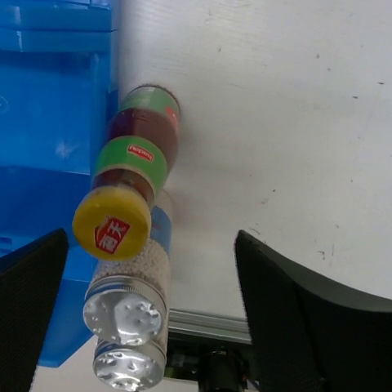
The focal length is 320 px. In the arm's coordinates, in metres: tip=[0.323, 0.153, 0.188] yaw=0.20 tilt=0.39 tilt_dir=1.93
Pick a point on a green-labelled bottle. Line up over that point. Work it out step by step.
Green-labelled bottle: at (136, 160)
Spot straight below the gripper: (149, 236)
Offset right in the image ≈ -0.008 m
Offset up in the image ≈ 0.029 m
Image right, in the arm's axes = (cos(yaw), sin(yaw)) = (cos(0.20), sin(0.20)) = (0.980, 0.199)
Image up, in the arm's axes = (-sin(yaw), cos(yaw)) = (-0.199, 0.980)
Move = offset right × image right + offset up × image up = -0.008 × (0.980, 0.199) + 0.029 × (-0.199, 0.980) = (-0.014, 0.027) m
New position = tip + move = (0.323, 0.153) + (-0.014, 0.027) = (0.309, 0.180) m
Length of the move = √((-0.014)² + 0.027²) = 0.030 m
Already lined up (within 0.02 m)? 0.030 ≥ 0.02, so no
